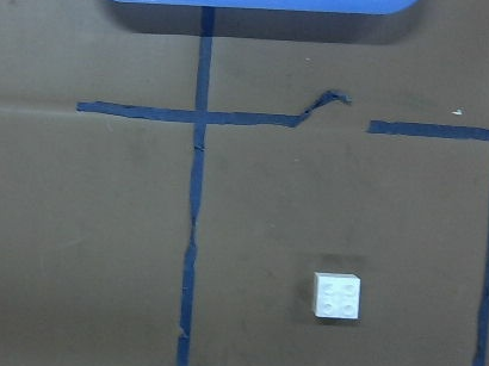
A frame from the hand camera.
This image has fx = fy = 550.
[request] I'd like to know the width of the white block. I need it in cm. Number only.
[reply] 3.4
[request] Estimate the distance from the camera to the white block. I need it in cm. Number only.
[reply] 42.9
